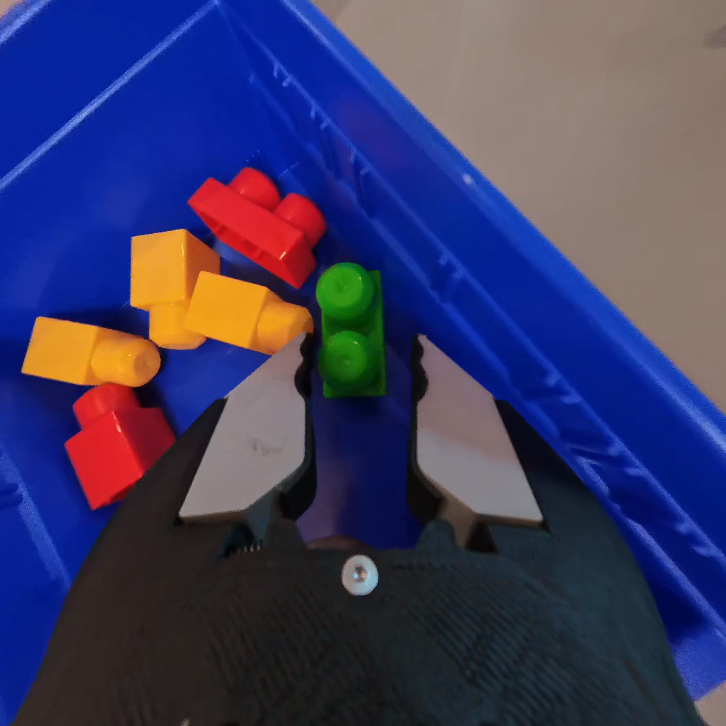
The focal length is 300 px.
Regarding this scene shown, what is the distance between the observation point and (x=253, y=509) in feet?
0.208

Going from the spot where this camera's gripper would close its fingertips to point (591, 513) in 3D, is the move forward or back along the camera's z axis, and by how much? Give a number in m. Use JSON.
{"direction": "back", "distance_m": 0.090}

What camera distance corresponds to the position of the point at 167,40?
0.117m

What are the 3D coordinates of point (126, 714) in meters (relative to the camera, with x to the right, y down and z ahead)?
(-0.029, 0.043, 0.037)

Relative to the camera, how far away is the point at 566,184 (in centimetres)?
16.6

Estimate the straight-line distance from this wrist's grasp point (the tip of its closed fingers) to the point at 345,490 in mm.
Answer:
85

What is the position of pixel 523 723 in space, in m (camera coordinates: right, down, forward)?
(0.019, 0.043, 0.037)

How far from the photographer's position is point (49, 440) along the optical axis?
15.6 centimetres

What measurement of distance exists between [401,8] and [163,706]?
311 millimetres

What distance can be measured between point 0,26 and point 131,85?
0.034 meters

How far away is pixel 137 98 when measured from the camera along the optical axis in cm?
12.5

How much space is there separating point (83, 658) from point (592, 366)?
10.6 centimetres

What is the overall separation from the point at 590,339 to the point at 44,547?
0.212 metres

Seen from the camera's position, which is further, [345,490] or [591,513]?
[345,490]

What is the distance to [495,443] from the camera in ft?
0.257

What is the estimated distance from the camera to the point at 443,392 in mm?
95

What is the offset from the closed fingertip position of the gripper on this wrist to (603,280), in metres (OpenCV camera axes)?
(0.125, -0.029, 0.006)

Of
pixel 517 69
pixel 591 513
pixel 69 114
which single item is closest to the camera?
pixel 591 513

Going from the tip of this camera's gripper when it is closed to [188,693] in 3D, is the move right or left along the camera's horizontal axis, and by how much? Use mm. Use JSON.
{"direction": "left", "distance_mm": 22}

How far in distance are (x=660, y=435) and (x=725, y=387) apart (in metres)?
0.133

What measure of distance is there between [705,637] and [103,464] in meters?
0.244

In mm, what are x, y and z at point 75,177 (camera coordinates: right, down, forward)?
(-125, -80, 132)

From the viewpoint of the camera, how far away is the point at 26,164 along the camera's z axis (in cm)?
12.0

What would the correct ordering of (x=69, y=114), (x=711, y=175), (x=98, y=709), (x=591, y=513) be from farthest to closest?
(x=711, y=175), (x=69, y=114), (x=591, y=513), (x=98, y=709)

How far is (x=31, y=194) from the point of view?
128 mm

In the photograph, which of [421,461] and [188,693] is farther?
[421,461]

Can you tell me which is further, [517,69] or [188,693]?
[517,69]
